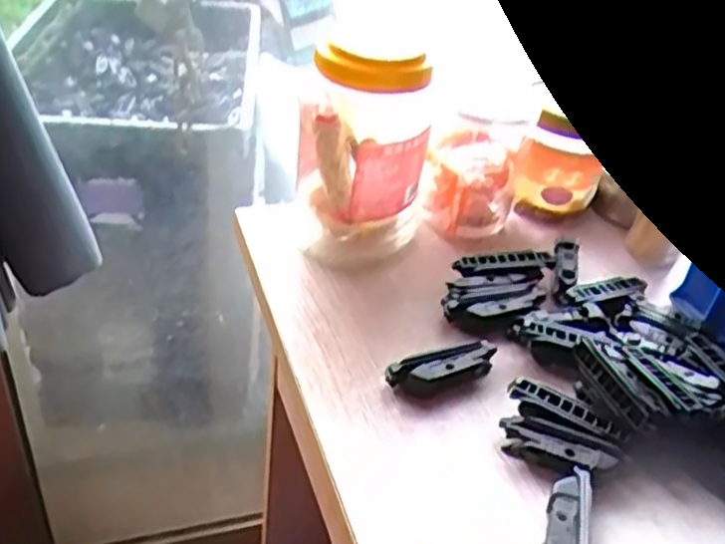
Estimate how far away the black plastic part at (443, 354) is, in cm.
48.8
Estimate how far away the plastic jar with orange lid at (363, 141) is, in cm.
56.1
